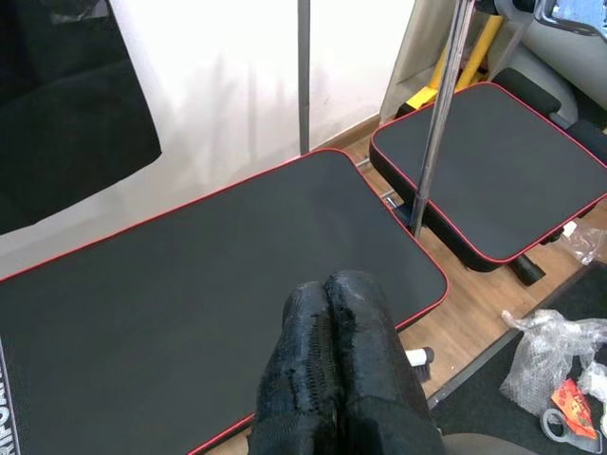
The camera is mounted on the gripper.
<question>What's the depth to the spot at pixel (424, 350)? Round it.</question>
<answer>~0.77 meters</answer>
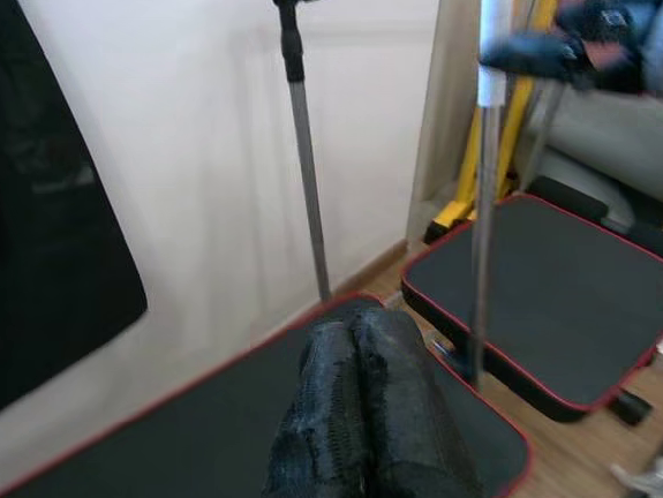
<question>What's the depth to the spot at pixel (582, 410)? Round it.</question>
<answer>~0.48 meters</answer>
